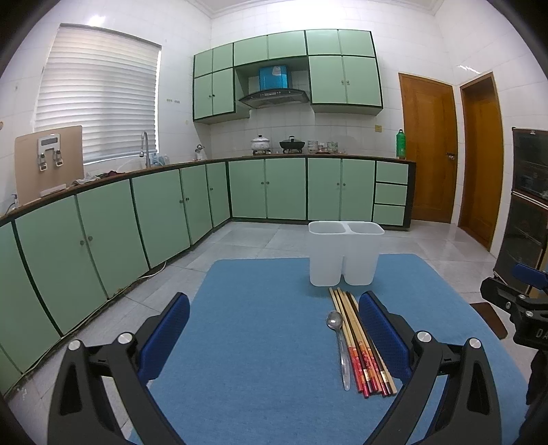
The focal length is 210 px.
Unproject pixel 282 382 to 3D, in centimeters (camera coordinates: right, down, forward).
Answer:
(1.1, 19.1, 21.9)

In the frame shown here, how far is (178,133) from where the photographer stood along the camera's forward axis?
2.136 m

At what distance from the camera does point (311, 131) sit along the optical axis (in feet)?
7.851

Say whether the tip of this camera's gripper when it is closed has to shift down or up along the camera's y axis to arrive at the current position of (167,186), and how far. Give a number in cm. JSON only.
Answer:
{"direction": "up", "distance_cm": 38.9}

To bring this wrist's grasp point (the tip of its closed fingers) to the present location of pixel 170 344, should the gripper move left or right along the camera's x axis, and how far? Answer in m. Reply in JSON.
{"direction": "left", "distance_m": 0.048}

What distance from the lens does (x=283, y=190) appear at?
2.254 metres

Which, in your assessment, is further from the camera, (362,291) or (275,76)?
(275,76)

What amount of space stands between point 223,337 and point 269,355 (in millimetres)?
81

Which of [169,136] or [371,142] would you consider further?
[371,142]

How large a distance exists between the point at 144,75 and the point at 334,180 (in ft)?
7.701

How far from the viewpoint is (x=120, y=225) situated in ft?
3.545

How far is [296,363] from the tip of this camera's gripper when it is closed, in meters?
0.189

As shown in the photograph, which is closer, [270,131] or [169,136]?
[169,136]

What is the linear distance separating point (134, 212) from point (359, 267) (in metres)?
1.380

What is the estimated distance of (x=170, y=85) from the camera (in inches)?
70.86

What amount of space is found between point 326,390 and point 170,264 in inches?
63.70

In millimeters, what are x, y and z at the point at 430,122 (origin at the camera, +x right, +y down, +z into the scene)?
(2006, -1413, 1837)

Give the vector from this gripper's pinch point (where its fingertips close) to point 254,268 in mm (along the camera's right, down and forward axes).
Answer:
(-45, 51, 366)

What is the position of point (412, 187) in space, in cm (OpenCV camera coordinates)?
(143.9, -47.3, 180.3)

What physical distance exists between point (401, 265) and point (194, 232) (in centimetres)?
171.7

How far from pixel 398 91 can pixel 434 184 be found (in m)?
1.286

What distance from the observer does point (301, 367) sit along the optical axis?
0.240 m

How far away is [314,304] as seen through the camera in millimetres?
363

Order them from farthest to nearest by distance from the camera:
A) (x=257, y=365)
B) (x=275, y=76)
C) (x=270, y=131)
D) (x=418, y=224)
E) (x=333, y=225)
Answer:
(x=270, y=131) > (x=418, y=224) > (x=275, y=76) > (x=333, y=225) > (x=257, y=365)

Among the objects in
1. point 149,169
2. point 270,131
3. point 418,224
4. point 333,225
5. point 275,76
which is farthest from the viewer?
point 270,131

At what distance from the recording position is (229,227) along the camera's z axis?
2.365 metres

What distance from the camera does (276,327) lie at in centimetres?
31.5
